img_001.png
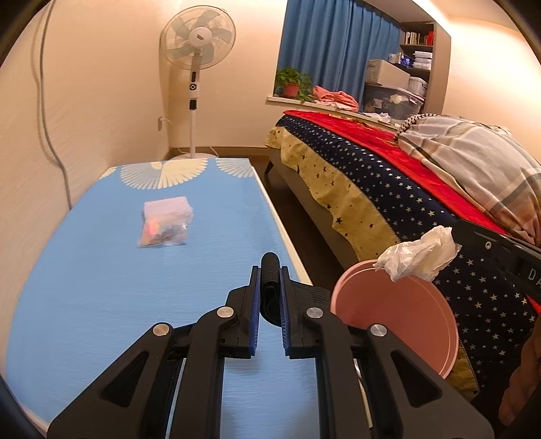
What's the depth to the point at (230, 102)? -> 1337 mm
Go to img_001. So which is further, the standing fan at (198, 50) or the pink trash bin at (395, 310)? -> The standing fan
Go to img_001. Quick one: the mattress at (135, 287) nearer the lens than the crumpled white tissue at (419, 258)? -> No
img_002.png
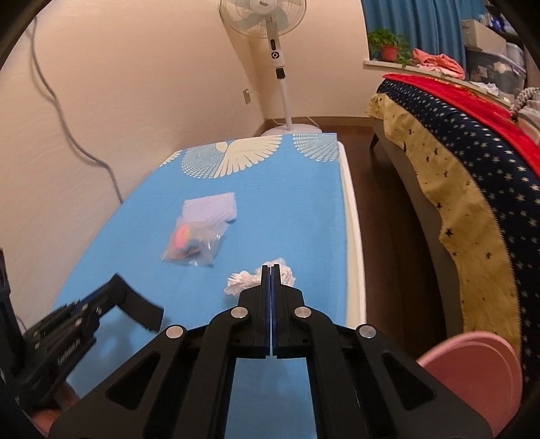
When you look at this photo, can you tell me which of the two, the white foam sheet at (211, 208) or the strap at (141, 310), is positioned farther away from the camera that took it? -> The white foam sheet
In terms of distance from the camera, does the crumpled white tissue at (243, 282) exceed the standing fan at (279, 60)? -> No
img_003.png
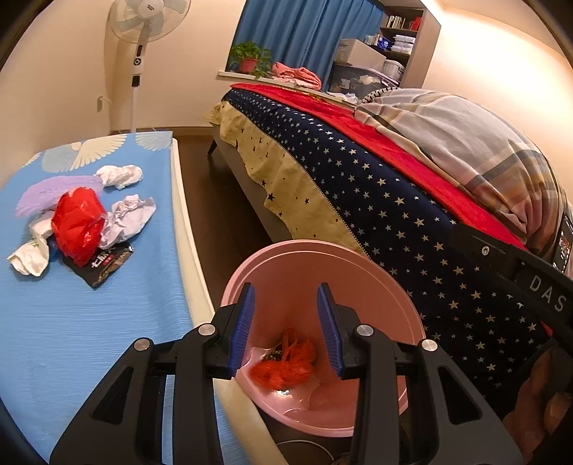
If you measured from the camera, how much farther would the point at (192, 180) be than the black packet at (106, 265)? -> 840 mm
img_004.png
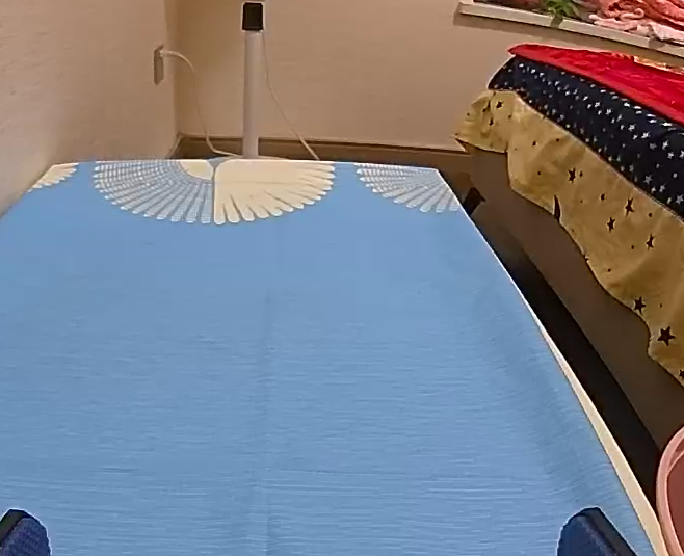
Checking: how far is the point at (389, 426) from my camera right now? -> 354 mm
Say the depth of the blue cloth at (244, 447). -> 328 mm
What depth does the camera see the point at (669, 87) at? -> 870 mm
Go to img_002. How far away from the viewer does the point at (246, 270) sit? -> 228 mm
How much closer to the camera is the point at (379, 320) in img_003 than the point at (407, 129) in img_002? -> 195 mm
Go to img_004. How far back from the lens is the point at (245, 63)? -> 1426 mm
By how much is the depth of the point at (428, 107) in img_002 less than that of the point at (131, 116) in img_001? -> 283 mm
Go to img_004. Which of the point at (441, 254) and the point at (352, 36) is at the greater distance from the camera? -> The point at (352, 36)
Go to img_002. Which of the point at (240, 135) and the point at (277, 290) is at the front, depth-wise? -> The point at (277, 290)
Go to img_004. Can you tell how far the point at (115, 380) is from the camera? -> 366 mm
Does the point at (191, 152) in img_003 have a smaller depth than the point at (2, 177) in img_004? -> No
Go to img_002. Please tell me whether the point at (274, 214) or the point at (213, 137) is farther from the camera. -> The point at (213, 137)
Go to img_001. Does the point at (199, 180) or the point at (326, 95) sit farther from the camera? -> The point at (326, 95)
